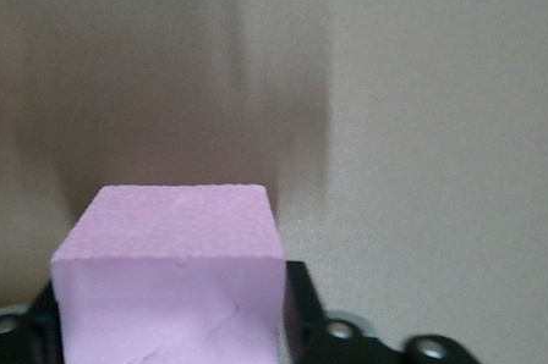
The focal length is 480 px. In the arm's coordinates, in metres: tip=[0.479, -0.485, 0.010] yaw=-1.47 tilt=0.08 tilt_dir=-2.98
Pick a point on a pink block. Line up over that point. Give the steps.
Pink block: at (169, 297)
Where the gripper would land: (185, 296)
Offset right in the image ≈ -0.001 m
Offset up in the image ≈ 0.024 m
Image right, in the arm's axes = (cos(yaw), sin(yaw)) = (cos(-1.47), sin(-1.47)) = (0.101, -0.995)
Image up, in the arm's axes = (-sin(yaw), cos(yaw)) = (0.995, 0.101)
Move = offset right × image right + offset up × image up = -0.001 × (0.101, -0.995) + 0.024 × (0.995, 0.101) = (0.024, 0.003) m
Target = tip + move = (0.479, -0.485) + (0.024, 0.003) = (0.503, -0.482) m
Length of the move = √(0.024² + 0.003²) = 0.024 m
Already lined up (within 0.02 m)? 0.024 ≥ 0.02, so no
